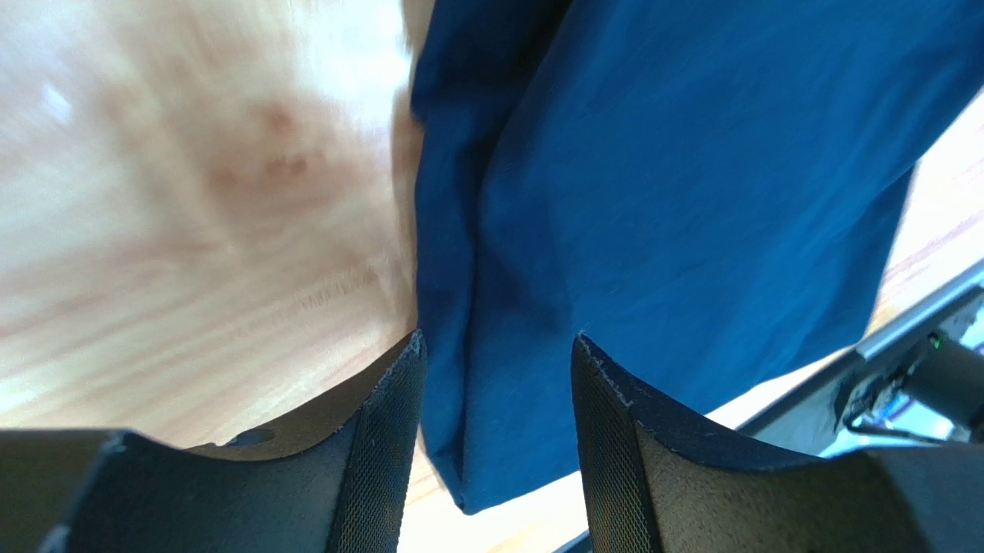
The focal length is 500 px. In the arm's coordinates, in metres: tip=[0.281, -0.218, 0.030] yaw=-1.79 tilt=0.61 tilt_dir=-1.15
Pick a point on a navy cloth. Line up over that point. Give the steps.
Navy cloth: pixel (674, 143)
Where the gripper would land: (473, 319)
Error right in the image ≈ 0.076 m
Error up in the image ≈ 0.048 m
Image right, in the arm's axes = (cos(yaw), sin(yaw)) = (cos(-1.79), sin(-1.79)) = (-0.217, -0.976)
Image up, in the arm's axes = (-sin(yaw), cos(yaw)) = (0.976, -0.217)
Move = error right × image right + error up × image up = 0.076 × (-0.217, -0.976) + 0.048 × (0.976, -0.217) = (0.030, -0.085) m
New position = tip + move = (0.281, -0.218) + (0.030, -0.085) = (0.311, -0.303) m
Length of the move = √(0.030² + (-0.085)²) = 0.090 m
Lined up to begin with (within 0.02 m)? 0.090 ≥ 0.02, so no
